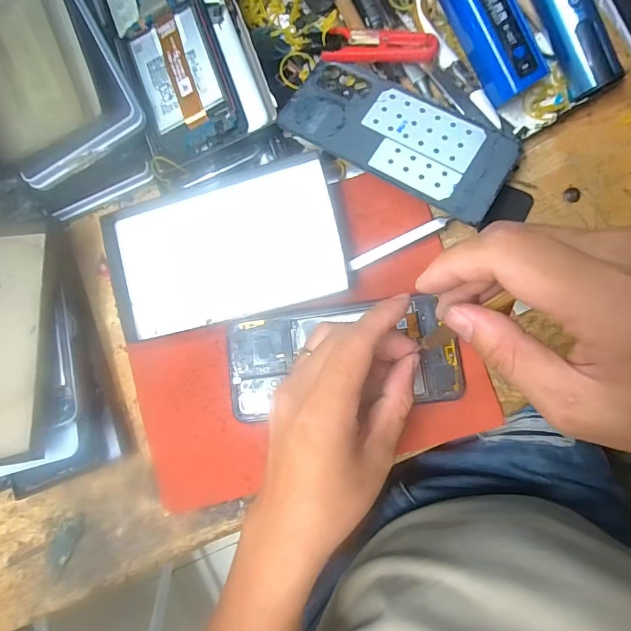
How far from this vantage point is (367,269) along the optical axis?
1.034 feet

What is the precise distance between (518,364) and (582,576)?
7.13 inches

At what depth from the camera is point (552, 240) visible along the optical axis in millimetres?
151

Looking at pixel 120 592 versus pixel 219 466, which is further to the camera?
pixel 120 592

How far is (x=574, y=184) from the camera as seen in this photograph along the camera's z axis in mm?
304

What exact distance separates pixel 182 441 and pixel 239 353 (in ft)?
0.264

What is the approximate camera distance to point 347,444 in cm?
21.7

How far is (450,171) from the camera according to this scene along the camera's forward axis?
0.291 m

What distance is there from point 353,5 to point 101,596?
1.229 m

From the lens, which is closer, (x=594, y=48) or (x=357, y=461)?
(x=357, y=461)

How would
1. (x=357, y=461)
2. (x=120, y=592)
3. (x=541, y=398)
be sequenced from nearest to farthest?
(x=541, y=398)
(x=357, y=461)
(x=120, y=592)

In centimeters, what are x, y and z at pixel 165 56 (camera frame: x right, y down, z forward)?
(-11.2, -19.2, 31.9)

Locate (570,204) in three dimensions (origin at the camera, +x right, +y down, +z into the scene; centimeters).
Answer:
(18.0, -7.9, 30.4)

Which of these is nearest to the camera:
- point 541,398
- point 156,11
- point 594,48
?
point 541,398

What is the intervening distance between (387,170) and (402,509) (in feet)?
1.025

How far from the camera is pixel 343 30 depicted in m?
0.314

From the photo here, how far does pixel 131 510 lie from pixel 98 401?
0.289 feet

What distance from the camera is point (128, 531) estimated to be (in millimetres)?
329

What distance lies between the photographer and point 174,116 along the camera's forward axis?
319 millimetres

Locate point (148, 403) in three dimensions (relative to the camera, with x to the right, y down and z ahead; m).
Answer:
(-0.129, 0.068, 0.331)

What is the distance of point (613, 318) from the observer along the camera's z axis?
5.40 inches

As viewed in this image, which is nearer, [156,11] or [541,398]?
[541,398]

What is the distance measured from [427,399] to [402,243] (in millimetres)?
113
